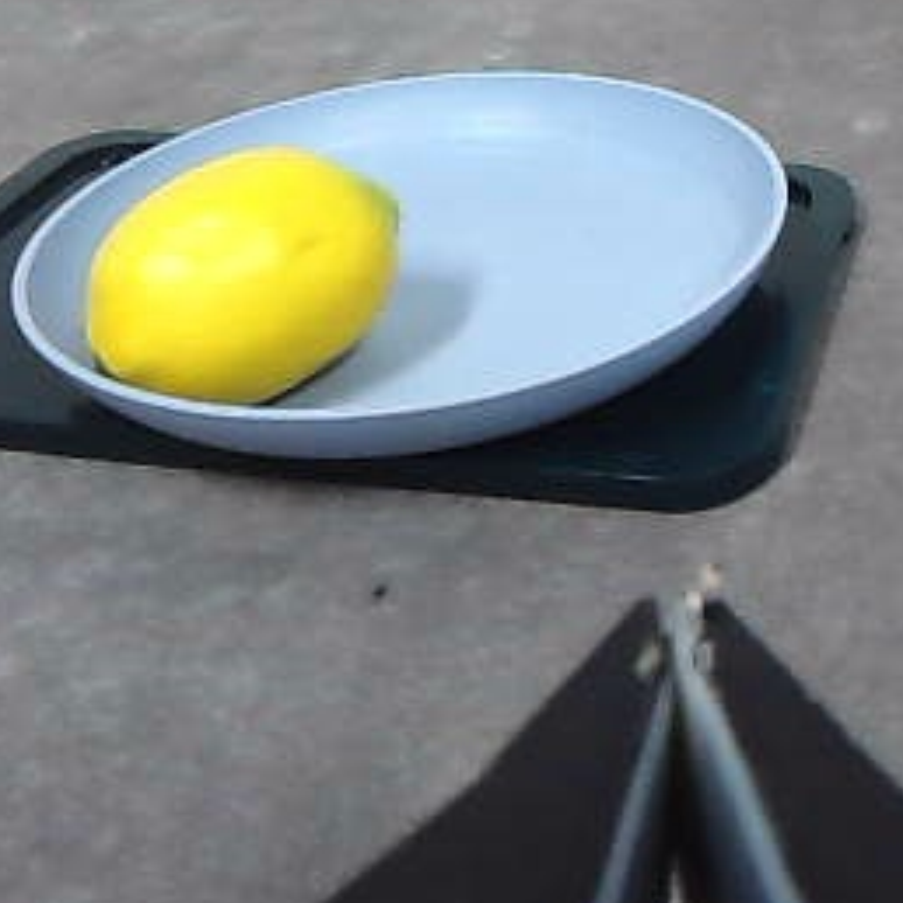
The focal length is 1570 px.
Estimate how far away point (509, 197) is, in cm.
46.4
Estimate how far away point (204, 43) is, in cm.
62.3
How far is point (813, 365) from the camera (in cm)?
39.9
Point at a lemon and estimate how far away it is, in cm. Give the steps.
Location: (250, 267)
Edges: (92, 274), (393, 274)
Apparent span = 393 − 92 = 301 px
Physical span ≈ 6.7 cm
Distance from the camera = focal length × physical span / apparent span = 1570 × 6.7 / 301 = 34.9 cm
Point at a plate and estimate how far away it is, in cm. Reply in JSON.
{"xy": [593, 218], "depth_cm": 45.1}
